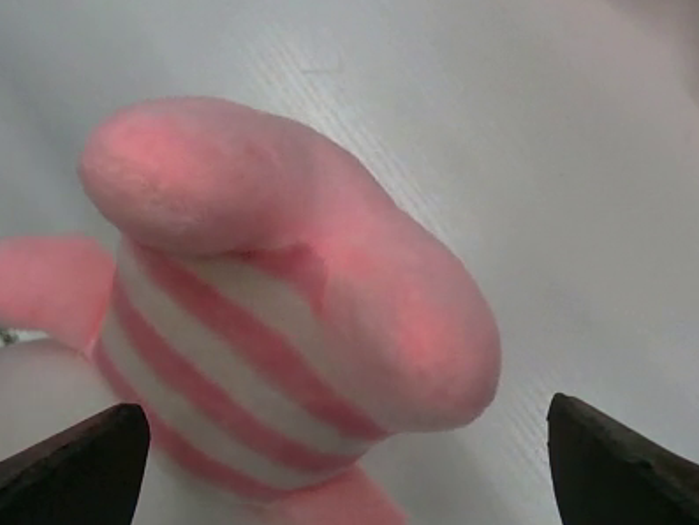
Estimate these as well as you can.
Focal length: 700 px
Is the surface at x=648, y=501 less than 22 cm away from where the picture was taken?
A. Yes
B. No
A

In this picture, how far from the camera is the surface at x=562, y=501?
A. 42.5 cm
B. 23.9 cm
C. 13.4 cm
C

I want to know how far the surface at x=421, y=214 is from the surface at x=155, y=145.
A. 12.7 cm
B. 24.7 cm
B

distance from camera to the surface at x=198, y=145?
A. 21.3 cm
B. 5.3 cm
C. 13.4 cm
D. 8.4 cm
C

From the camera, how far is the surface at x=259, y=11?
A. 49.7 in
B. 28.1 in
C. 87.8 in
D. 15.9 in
D

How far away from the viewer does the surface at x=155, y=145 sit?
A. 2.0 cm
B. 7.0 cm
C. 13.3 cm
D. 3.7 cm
C

